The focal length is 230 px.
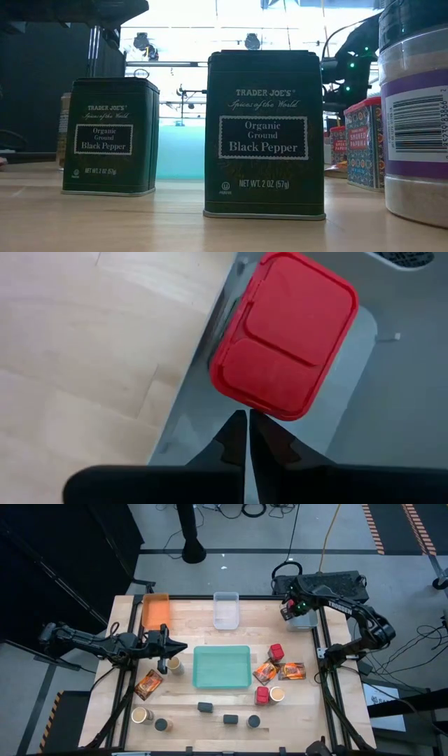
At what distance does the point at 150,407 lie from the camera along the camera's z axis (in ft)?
0.564

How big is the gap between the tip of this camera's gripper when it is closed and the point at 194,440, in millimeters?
80

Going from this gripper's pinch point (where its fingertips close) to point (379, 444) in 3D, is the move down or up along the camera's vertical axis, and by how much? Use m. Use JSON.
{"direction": "down", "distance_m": 0.022}

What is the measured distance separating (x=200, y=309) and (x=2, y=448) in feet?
0.586

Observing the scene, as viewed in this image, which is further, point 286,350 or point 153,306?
point 153,306

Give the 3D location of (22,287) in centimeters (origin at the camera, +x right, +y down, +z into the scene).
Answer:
(-14.1, -6.4, 15.6)

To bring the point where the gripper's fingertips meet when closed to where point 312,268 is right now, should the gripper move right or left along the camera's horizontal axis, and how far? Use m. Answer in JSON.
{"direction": "right", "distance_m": 0.024}

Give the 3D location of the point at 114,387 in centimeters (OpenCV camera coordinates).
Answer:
(-8.3, 0.6, 16.8)

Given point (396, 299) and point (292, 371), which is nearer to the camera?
point (292, 371)

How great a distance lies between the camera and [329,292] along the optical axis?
0.090 m

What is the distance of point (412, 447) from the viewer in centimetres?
12.1

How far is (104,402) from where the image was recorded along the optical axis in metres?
0.169

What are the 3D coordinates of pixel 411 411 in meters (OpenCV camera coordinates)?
(0.108, 0.019, 0.130)

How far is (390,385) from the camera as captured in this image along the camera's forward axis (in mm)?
151

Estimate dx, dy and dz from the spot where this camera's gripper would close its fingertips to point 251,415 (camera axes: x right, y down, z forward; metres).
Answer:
(0.001, -0.003, -0.013)

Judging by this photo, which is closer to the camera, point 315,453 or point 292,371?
point 315,453

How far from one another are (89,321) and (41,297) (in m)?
0.035

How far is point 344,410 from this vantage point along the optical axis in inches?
7.13

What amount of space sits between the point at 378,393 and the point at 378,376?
0.58 inches

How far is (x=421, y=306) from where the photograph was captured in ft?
0.461

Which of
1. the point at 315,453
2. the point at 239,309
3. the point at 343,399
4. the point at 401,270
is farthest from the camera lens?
the point at 343,399

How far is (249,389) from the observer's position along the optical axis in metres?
0.091

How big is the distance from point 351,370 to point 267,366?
12.1 centimetres

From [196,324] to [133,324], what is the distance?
0.152 feet

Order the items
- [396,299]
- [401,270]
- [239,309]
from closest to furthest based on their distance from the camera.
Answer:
1. [239,309]
2. [401,270]
3. [396,299]

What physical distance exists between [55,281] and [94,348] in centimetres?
5.3

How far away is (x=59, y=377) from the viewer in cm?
16.4
